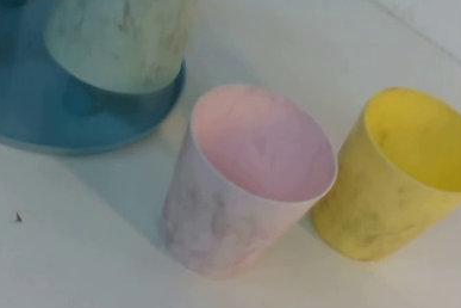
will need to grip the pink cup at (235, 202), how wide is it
~71 millimeters.
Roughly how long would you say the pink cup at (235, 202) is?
~104 millimeters.
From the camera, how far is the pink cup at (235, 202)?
~338 millimeters.
